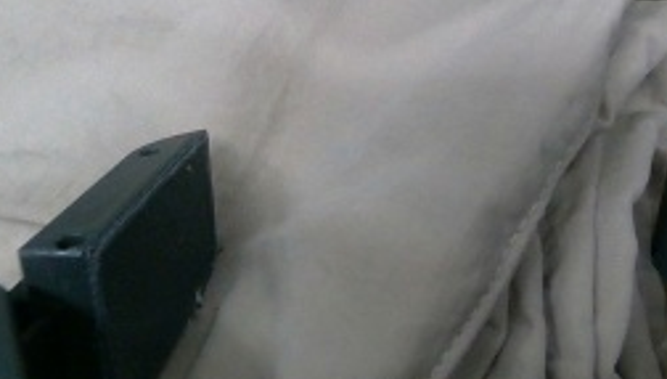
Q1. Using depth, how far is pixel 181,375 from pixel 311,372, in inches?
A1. 0.8 in

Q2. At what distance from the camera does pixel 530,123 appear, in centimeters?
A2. 7.8 cm

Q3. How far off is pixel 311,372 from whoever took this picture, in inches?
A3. 2.9 in

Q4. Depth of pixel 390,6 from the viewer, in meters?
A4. 0.095 m

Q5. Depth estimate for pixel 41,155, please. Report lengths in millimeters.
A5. 95 mm

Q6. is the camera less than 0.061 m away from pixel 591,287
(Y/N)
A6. N

